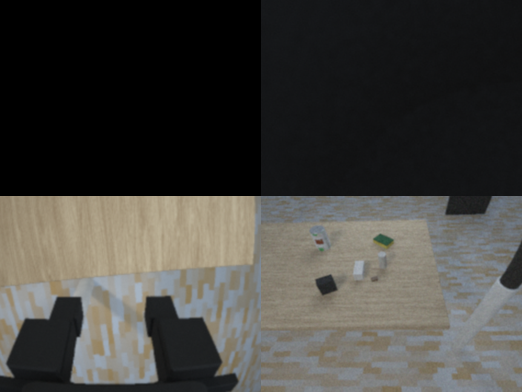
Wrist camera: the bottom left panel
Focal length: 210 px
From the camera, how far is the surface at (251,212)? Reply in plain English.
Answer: Roughly 422 mm from the viewpoint.
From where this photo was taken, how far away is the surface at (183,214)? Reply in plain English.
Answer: Roughly 417 mm from the viewpoint.
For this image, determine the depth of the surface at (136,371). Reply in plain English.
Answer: Around 1566 mm.
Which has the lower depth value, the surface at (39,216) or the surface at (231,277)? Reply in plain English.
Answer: The surface at (39,216) is nearer the lens.
